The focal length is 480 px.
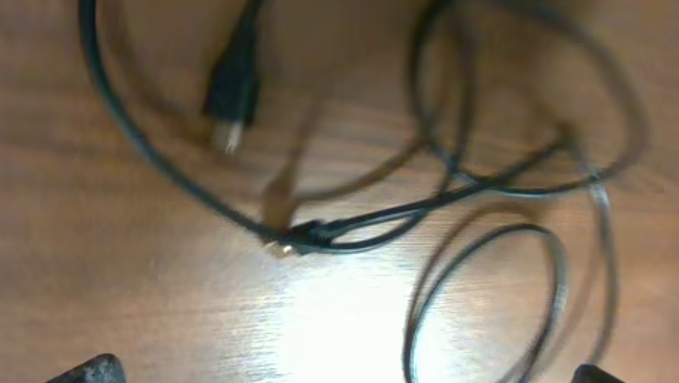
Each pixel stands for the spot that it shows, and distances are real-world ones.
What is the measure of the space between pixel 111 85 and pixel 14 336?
0.368 ft

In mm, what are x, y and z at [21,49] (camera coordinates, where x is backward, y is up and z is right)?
(-189, 54, -121)

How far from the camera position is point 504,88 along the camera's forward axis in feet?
1.040

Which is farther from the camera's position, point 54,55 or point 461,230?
point 461,230

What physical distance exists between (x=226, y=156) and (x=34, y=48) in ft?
0.280

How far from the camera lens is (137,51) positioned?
0.684ft

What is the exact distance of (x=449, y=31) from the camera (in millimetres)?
288

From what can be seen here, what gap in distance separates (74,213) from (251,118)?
0.288 feet

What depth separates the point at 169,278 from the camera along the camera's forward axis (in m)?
0.229

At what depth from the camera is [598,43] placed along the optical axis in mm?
357

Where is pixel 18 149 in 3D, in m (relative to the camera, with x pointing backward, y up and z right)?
(-0.193, 0.016, -0.126)

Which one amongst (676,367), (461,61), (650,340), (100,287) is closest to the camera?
(100,287)

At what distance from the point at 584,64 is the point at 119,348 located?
0.354m

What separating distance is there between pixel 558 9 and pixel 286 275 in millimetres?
257

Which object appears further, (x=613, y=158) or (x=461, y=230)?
(x=613, y=158)

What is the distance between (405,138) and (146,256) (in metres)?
0.154

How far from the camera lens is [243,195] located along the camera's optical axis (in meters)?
0.241

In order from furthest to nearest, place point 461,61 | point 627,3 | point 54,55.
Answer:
point 627,3, point 461,61, point 54,55

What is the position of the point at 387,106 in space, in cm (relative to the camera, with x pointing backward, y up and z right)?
(-27.4, 4.8, 2.7)

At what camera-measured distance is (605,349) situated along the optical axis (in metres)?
0.436

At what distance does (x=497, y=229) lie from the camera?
33.5 centimetres

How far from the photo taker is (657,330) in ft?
1.576

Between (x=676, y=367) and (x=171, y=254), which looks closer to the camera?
(x=171, y=254)
